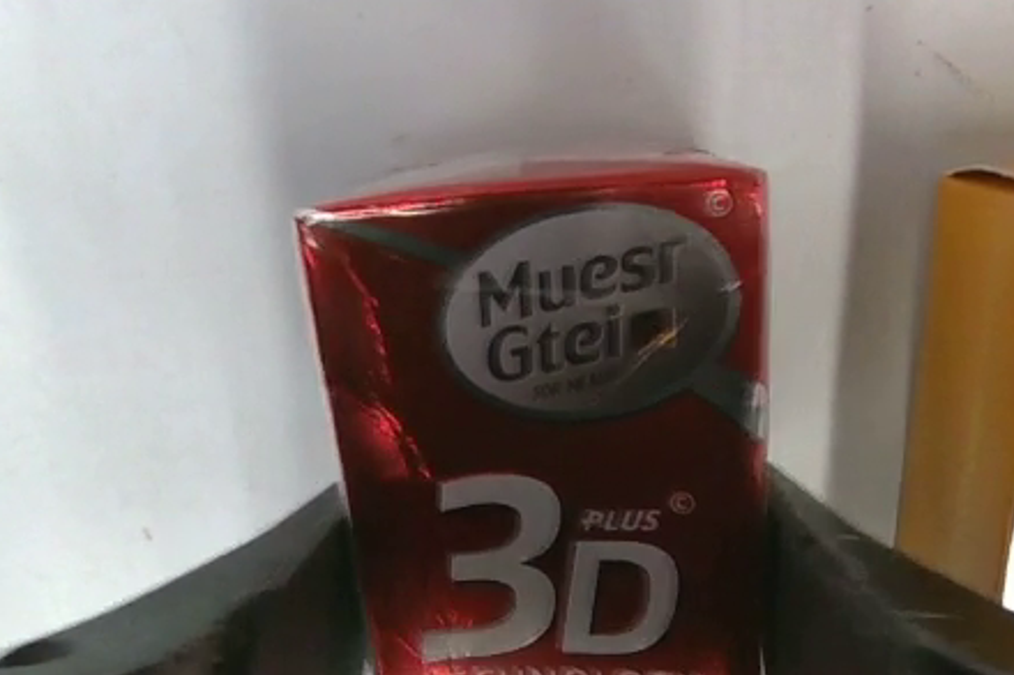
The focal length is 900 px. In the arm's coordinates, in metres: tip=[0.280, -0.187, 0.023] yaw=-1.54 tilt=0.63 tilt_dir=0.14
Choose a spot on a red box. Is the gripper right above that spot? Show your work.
Red box: pixel (542, 330)
Where the gripper would land: (561, 484)
Error right in the image ≈ 0.002 m
Error up in the image ≈ 0.034 m
Image right, in the arm's axes = (cos(yaw), sin(yaw)) = (cos(-1.54), sin(-1.54)) = (0.031, -1.000)
Image up, in the arm's axes = (-sin(yaw), cos(yaw)) = (1.000, 0.031)
Move = error right * image right + error up * image up = 0.002 * (0.031, -1.000) + 0.034 * (1.000, 0.031) = (0.034, -0.001) m
Goal = tip + move = (0.280, -0.187) + (0.034, -0.001) = (0.314, -0.188) m
Distance to move = sqrt(0.034^2 + (-0.001)^2) = 0.034 m
Lined up (within 0.02 m)? 0.034 >= 0.02, so no
